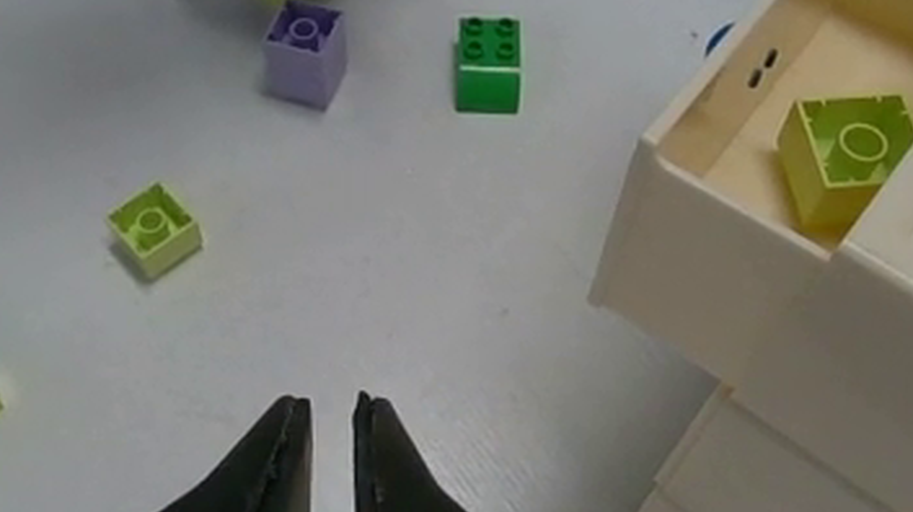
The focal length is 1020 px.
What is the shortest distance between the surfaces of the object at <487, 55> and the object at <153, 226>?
0.148 metres
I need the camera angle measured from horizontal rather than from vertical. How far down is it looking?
59 deg
